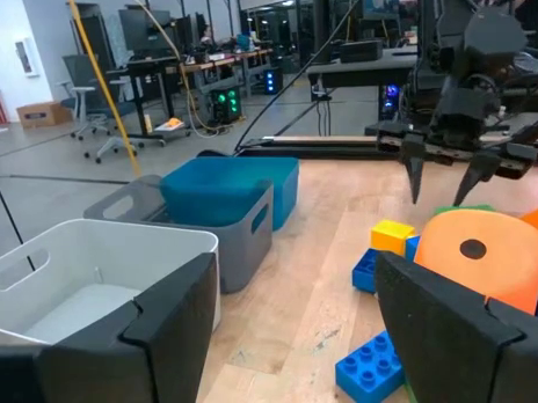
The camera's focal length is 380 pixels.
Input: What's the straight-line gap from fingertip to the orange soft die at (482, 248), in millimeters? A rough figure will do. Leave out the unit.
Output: 217
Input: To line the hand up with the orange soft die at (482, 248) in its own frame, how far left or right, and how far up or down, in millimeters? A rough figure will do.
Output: 149 right, 69 down
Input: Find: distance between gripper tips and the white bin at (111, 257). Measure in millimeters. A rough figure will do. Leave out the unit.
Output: 343
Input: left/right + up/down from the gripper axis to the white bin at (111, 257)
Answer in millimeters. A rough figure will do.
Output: 169 left, 143 down
